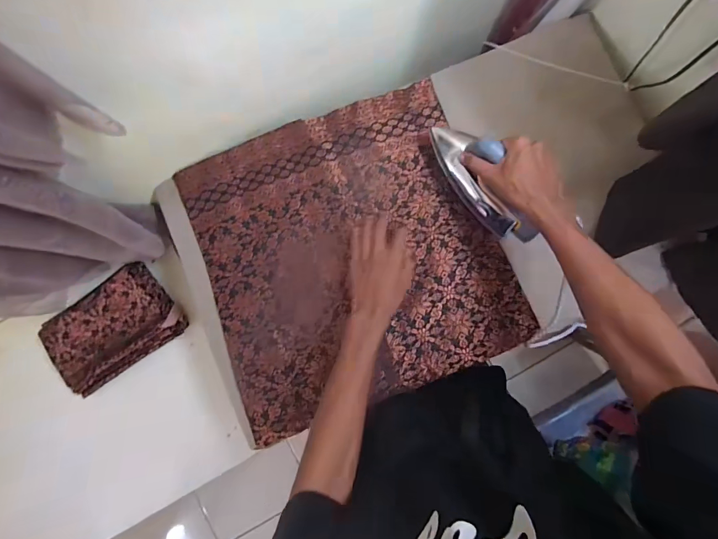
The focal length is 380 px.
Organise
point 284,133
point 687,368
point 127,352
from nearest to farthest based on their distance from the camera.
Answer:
1. point 687,368
2. point 284,133
3. point 127,352

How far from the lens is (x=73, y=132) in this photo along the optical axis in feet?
1.563

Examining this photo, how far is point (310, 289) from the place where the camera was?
645 mm

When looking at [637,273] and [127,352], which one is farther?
[127,352]

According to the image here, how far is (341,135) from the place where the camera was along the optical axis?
0.668 metres

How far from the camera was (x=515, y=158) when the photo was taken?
505mm

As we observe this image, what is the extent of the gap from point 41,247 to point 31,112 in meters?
0.260

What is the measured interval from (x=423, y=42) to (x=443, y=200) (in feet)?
1.003

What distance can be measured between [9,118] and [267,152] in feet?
1.133

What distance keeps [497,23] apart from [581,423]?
91.4 centimetres

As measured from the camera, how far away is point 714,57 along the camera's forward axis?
0.529 m

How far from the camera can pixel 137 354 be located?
788 millimetres

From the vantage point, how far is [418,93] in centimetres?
66.5

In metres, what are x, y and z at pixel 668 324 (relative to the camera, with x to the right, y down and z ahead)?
(0.299, 0.053, 0.370)

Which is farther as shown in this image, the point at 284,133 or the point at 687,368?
the point at 284,133

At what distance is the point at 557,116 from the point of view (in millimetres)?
658

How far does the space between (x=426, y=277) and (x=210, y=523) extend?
155.6cm

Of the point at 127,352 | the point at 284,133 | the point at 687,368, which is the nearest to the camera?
the point at 687,368

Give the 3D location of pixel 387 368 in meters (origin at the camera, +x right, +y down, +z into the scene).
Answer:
(0.046, 0.157, 0.608)

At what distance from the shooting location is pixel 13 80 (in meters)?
0.349

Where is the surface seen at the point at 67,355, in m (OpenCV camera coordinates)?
(-0.607, 0.178, 0.795)

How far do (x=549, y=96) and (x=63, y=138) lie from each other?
2.370 feet

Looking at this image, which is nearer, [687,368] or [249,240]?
[687,368]
